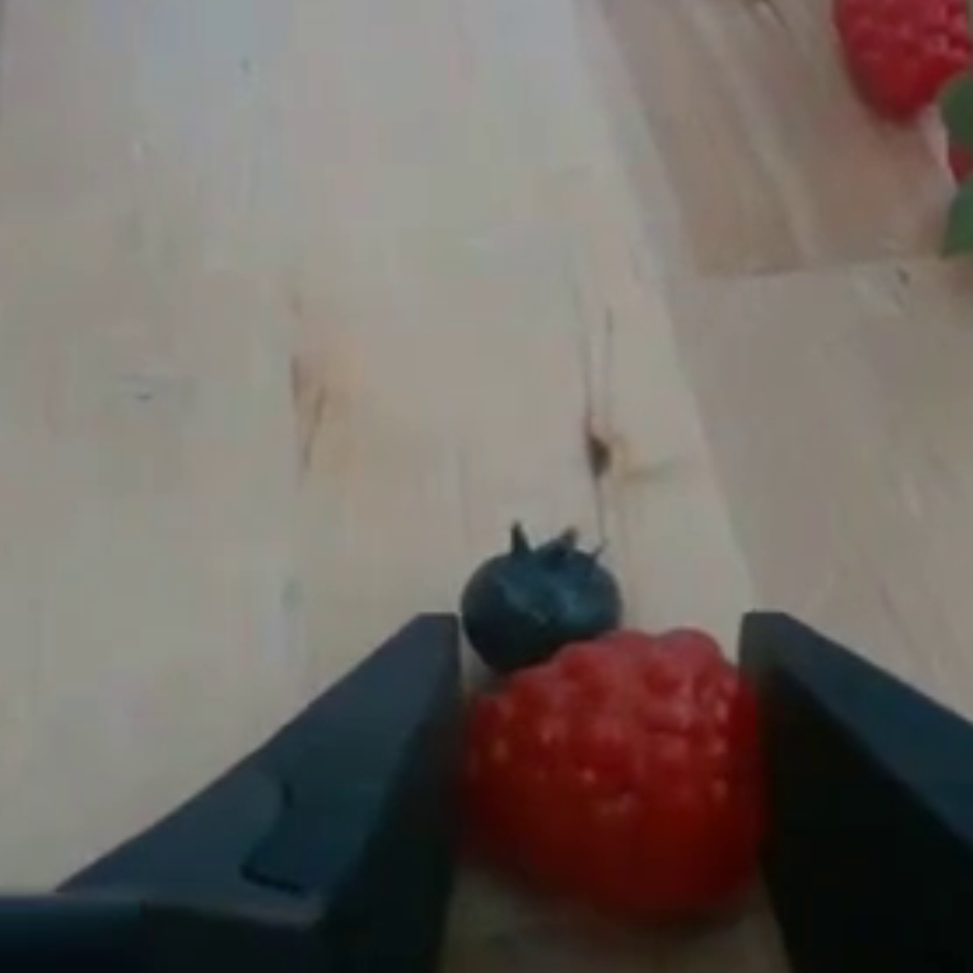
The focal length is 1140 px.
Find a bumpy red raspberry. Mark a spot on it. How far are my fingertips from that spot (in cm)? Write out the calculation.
Where the fingertips would meet: pixel (616, 667), depth ≈ 11.0 cm
Bumpy red raspberry: pixel (607, 771), depth ≈ 8.8 cm
Forward = object depth - fingertip depth = 8.8 - 11.0 = -2.2 cm
Right of the fingertips ≈ -0.3 cm
Down from the fingertips ≈ 0.4 cm
Straight-line distance = √(forward² + right² + down²) = √((-2.2)² + (-0.3)² + 0.4²) = 2.3 cm
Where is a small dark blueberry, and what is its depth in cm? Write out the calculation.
Position in the image: (533, 596)
Edge pixels: (458, 621), (600, 561)
Size in pixels = √((600 - 458)² + (621 - 561)²) = 154 px
Actual size ≈ 1.4 cm
Depth = focal length · actual size / size in pixels = 1140 · 1.4 / 154 = 10.4 cm
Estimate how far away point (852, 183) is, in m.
0.142
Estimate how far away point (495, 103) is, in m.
0.152
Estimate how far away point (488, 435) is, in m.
0.121
